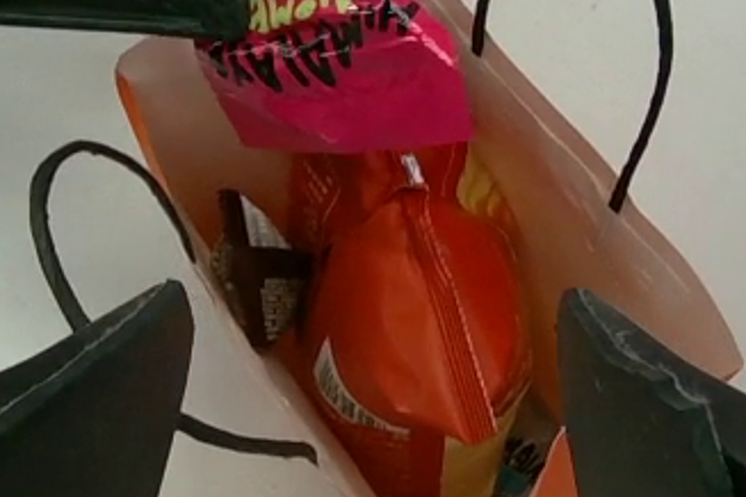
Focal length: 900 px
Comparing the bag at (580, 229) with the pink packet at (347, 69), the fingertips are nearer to the pink packet.
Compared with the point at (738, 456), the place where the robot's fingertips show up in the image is higher.
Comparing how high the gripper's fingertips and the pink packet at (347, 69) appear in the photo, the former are lower.
